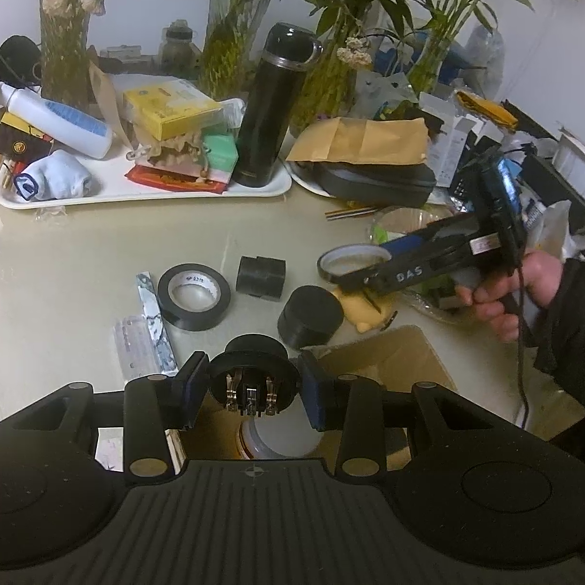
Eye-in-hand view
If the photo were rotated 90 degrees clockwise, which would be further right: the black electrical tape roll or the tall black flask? the tall black flask
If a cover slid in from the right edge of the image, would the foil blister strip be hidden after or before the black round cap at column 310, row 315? after
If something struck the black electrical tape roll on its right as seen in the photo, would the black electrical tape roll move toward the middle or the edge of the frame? the edge
